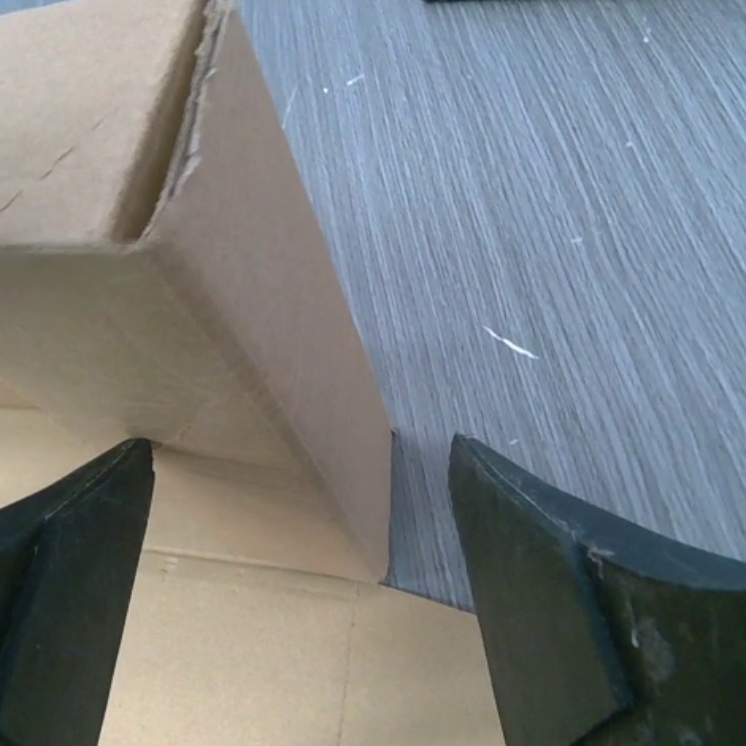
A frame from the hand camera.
Q1. Relative to where the hand is now, is the cardboard located at (78, 237) left or right?
A1. left

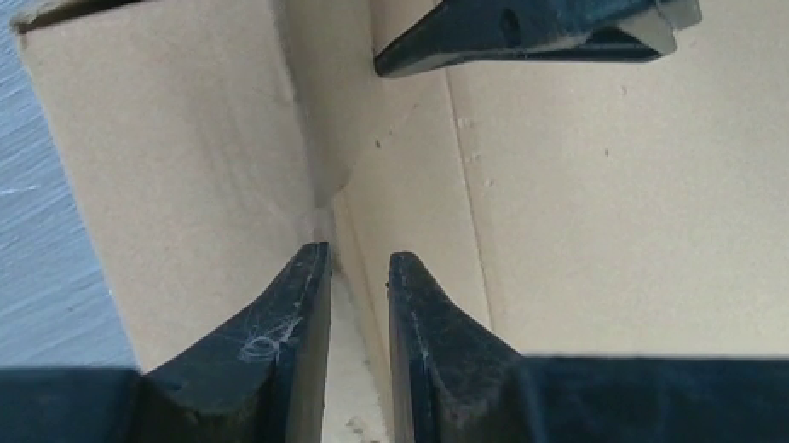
Q2. Relative to where the hand is now, is the cardboard located at (699, 200) left or right?
A2. right

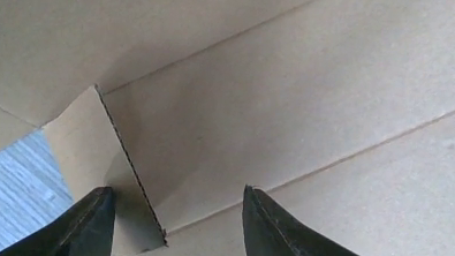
Q3. Relative to where the hand is now, is the cardboard located at (84, 141) left or right?
A3. left

